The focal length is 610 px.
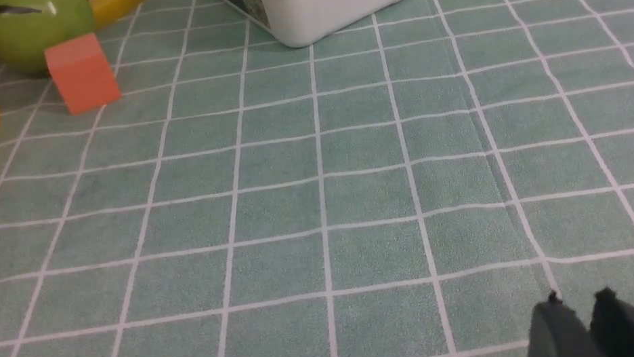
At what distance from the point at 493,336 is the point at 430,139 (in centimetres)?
13.2

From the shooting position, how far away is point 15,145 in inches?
16.13

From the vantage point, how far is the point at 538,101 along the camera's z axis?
0.359 meters

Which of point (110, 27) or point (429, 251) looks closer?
point (429, 251)

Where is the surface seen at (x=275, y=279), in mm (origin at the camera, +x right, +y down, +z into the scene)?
(-20, 48, 291)

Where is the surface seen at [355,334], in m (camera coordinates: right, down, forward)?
(0.017, 0.067, 0.261)

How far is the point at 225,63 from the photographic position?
449mm

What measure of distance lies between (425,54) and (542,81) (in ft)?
0.262

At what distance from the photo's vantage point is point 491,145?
336 mm

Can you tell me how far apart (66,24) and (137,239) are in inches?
7.71

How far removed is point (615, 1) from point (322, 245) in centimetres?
28.4

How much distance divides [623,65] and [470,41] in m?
0.097

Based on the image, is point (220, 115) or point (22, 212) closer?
point (22, 212)

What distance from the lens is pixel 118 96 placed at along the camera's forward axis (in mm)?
435

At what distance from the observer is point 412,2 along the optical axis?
46.8cm

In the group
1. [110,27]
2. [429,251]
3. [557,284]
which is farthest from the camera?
[110,27]

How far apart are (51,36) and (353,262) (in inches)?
11.17

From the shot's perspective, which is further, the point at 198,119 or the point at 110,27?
the point at 110,27

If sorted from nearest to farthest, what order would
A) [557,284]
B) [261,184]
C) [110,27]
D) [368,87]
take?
[557,284]
[261,184]
[368,87]
[110,27]

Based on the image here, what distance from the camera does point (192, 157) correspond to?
0.373 metres

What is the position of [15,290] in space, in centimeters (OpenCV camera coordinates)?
(-15.2, 5.6, 31.5)

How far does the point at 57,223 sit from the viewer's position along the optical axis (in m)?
0.347

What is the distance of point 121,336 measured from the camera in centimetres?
28.2
